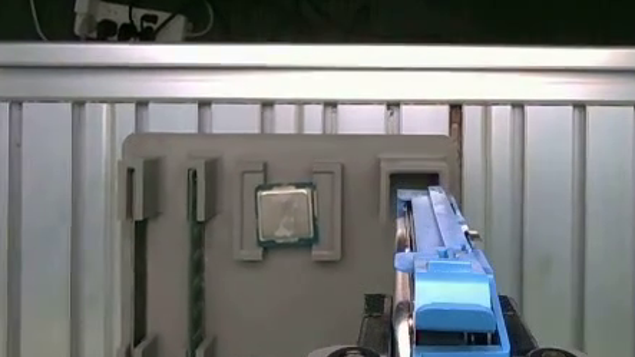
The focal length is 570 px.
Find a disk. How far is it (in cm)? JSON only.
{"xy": [440, 296], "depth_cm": 12.8}
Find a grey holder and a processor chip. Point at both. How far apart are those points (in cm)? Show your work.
Grey holder: at (234, 320), depth ≈ 35.0 cm
Processor chip: at (287, 215), depth ≈ 33.9 cm
Gap across the image ≈ 7.6 cm
Depth gap = 35.0 − 33.9 = 1.1 cm
Straight-line distance = √(gap across the image² + depth gap²) = √(7.6² + 1.1²) = 7.7 cm
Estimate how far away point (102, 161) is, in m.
0.357
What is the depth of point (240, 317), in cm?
35.0
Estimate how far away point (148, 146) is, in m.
0.346
